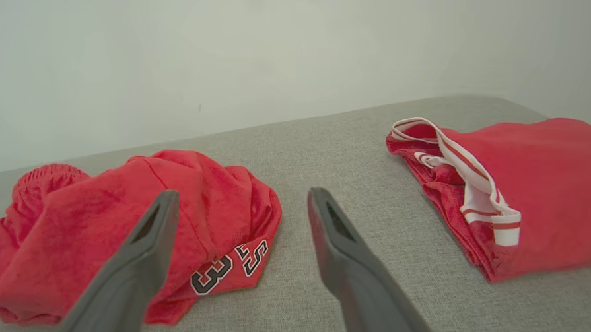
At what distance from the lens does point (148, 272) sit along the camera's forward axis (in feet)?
0.254

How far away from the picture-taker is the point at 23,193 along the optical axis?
0.182 meters

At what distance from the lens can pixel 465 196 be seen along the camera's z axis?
9.78 inches

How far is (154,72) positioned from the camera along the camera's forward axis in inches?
23.30

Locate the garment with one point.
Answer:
(122, 232)

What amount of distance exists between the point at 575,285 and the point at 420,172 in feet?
0.419

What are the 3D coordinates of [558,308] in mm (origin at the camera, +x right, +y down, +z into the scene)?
(149, 81, 192)

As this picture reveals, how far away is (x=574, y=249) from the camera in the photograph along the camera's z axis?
0.673 ft

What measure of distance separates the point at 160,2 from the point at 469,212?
1.828 feet

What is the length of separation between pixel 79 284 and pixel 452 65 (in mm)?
663

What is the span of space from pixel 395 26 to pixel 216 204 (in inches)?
19.63

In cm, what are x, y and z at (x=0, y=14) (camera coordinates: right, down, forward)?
(-52.4, -27.4, 52.5)

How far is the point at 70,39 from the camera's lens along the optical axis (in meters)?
0.553

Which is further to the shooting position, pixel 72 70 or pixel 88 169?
pixel 72 70

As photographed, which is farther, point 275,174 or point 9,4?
point 9,4

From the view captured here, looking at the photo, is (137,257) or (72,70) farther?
(72,70)

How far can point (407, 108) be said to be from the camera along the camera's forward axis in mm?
476

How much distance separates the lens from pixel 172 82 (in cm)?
60.2
